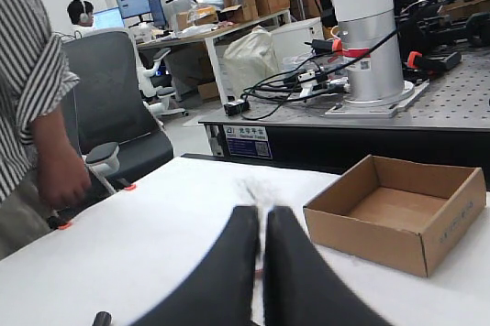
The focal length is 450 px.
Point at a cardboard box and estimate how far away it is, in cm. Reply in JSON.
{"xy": [396, 213], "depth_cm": 56.9}
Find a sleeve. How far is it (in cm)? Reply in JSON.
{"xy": [5, 15], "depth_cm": 65.5}
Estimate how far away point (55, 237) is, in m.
0.752
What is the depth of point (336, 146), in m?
0.788
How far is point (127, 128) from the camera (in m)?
2.205
